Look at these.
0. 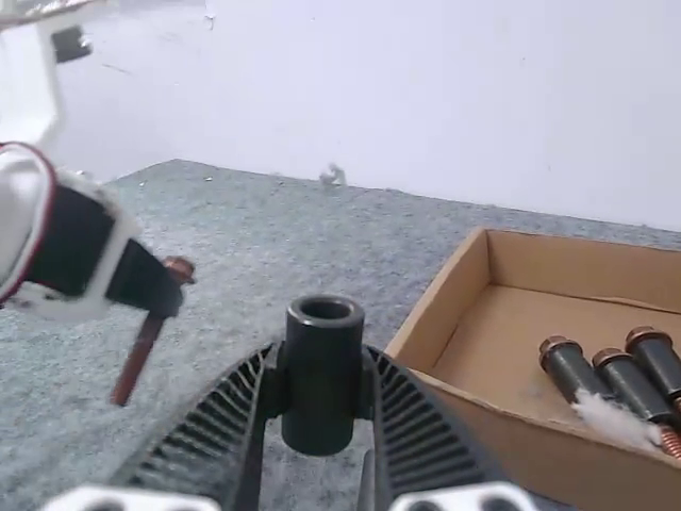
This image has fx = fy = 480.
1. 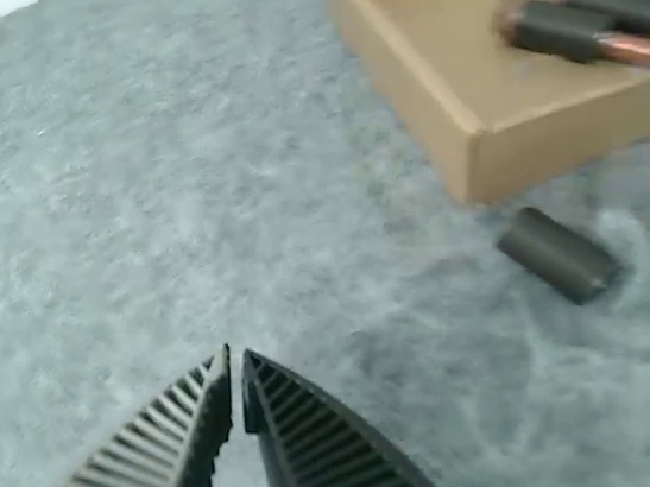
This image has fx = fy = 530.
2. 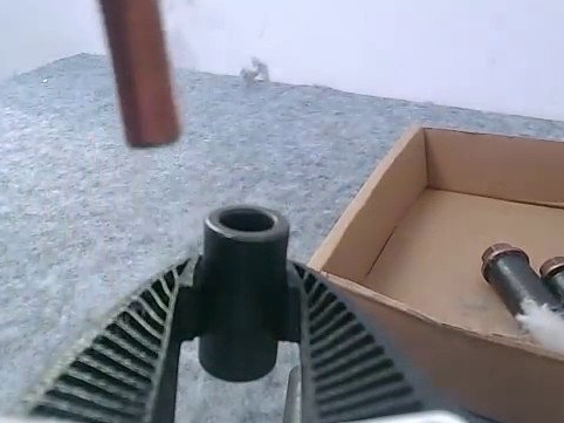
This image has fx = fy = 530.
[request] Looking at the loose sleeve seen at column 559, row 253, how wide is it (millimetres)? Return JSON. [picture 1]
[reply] {"answer_mm": 19}
